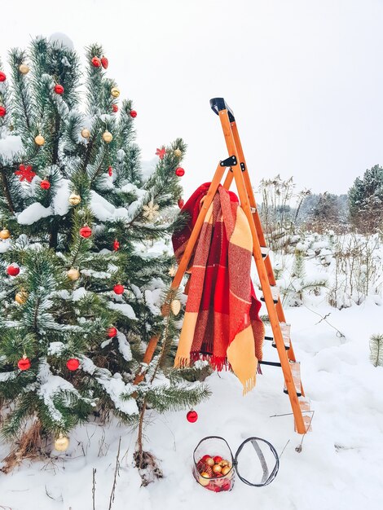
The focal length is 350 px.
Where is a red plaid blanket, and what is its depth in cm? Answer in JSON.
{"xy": [220, 290], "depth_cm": 172.1}
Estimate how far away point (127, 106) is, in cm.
188.8
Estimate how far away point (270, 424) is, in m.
1.92
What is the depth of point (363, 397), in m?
2.12
